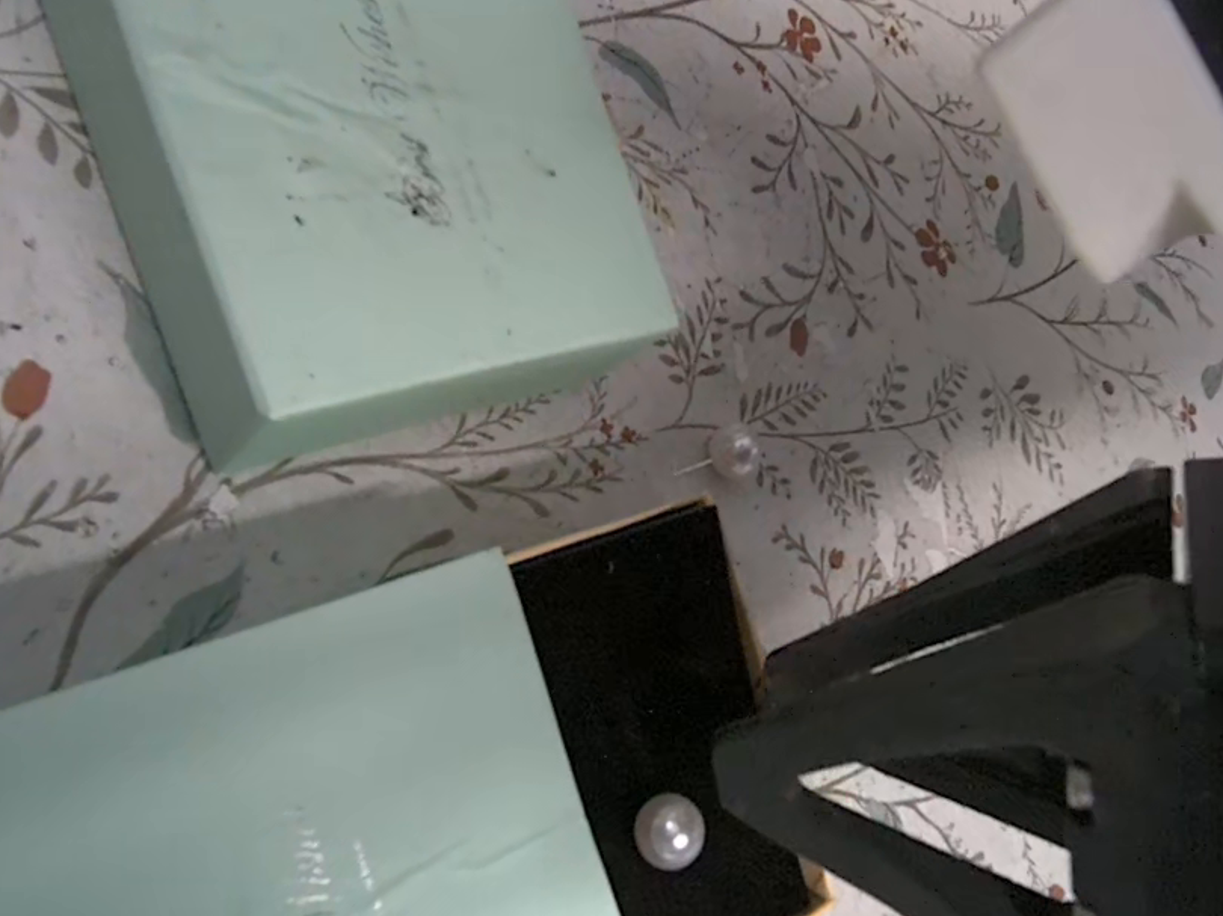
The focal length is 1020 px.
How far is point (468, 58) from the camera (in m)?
0.193
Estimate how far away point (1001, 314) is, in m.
0.355
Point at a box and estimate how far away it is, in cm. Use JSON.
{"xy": [314, 35], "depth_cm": 17.5}
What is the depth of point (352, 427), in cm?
18.8
